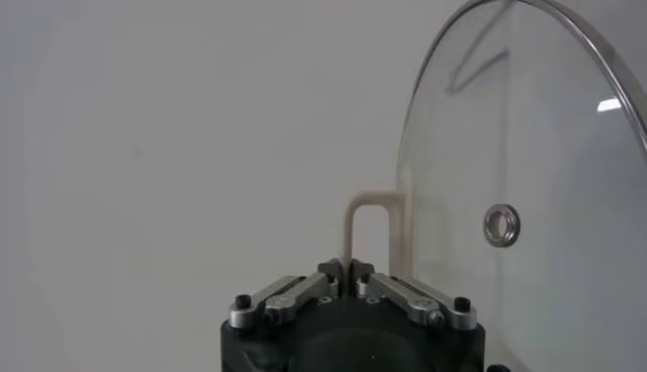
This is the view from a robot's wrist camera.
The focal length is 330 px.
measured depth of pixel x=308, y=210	21.6 in
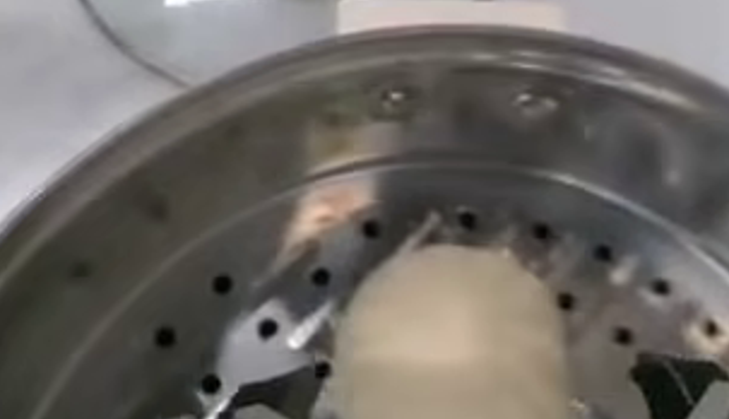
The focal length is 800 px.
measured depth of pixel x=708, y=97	9.0 in
